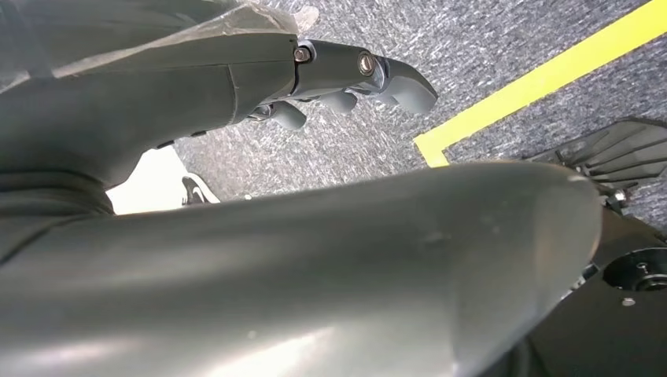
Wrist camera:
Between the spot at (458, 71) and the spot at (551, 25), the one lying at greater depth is the spot at (458, 71).
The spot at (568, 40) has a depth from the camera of 49.9 cm.
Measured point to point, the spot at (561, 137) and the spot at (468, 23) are 24.6 cm apart.
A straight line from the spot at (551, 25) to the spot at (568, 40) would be 3.3 cm long.
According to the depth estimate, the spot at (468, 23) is 57.3 cm from the camera.
